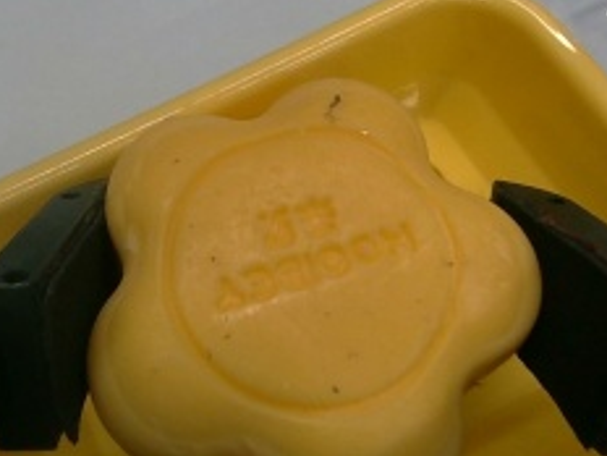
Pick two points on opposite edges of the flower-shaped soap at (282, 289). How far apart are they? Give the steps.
True size ≈ 5.1 cm
Edge pixels: (119, 289), (540, 289)
Size in the image = 540 - 119 = 421 px
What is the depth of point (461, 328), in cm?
6.1
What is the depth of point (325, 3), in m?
0.153
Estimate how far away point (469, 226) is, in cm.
6.6
